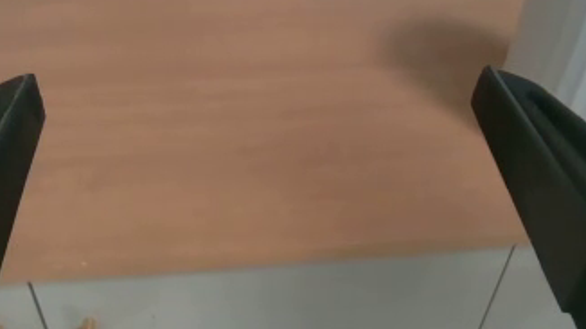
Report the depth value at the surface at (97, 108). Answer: approx. 55.0cm
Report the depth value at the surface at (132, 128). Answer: approx. 53.1cm
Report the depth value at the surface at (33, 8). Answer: approx. 69.5cm
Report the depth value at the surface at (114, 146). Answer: approx. 51.1cm
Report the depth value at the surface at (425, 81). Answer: approx. 60.6cm
